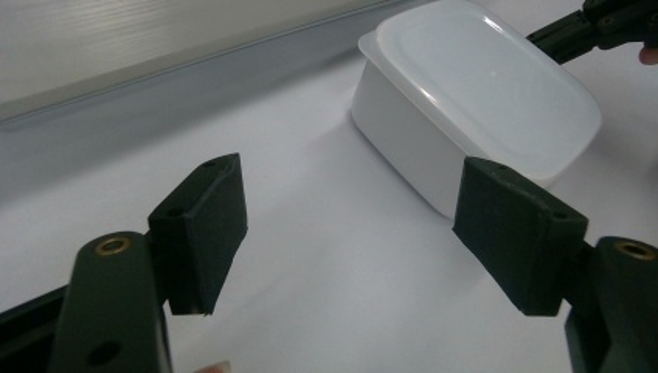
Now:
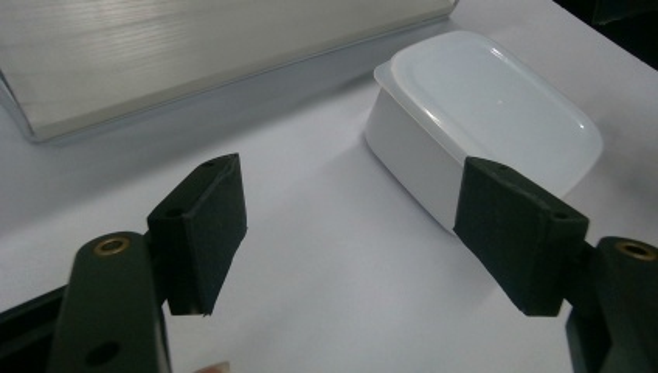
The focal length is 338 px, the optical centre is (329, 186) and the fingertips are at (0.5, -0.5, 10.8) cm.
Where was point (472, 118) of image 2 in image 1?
[466, 93]
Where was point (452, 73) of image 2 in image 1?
[443, 44]
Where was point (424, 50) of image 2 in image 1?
[412, 19]
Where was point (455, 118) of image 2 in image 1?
[448, 93]
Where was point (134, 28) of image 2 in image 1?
[94, 0]
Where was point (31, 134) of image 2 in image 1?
out of view
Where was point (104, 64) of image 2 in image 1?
[60, 39]
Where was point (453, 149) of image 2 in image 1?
[450, 130]
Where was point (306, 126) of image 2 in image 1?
[289, 104]
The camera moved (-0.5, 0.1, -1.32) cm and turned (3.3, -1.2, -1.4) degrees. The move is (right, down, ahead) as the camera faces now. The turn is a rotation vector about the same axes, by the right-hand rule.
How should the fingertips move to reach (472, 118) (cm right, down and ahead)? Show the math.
Match in image 1: (466, 93)
Lens distortion: small
With the camera's turn undone = (466, 93) rotated by (-3.3, 1.2, 1.4) degrees = (474, 116)
Parallax in x = 474 - 472 = 2 px, too small to triangulate
Estimated depth: about 19.2 cm
Right of the camera = (x - centre x) * depth / focal length = (472 - 329) * 19.2 / 338 = 8.1 cm
Down from the camera = (y - centre y) * depth / focal length = (118 - 186) * 19.2 / 338 = -3.9 cm
Offset = (right, down, depth) - fingertips = (8.1, -3.9, 19.2) - (0.5, -0.5, 10.8) = (7.6, -3.4, 8.4) cm
If I closed now, would that point be between the fingertips? no
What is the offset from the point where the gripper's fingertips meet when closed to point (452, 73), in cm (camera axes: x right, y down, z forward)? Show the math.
Match in image 1: (443, 44)
Lens distortion: small
With the camera's turn undone = (443, 44) rotated by (-3.3, 1.2, 1.4) degrees = (452, 68)
Parallax in y = 68 - 73 = -5 px, too small to triangulate
Estimated depth: about 20.9 cm
Right of the camera = (x - centre x) * depth / focal length = (452 - 329) * 20.9 / 338 = 7.6 cm
Down from the camera = (y - centre y) * depth / focal length = (73 - 186) * 20.9 / 338 = -7.0 cm
Offset = (right, down, depth) - fingertips = (7.6, -7.0, 20.9) - (0.5, -0.5, 10.8) = (7.1, -6.5, 10.1) cm
If I closed now, would that point be between the fingertips? no
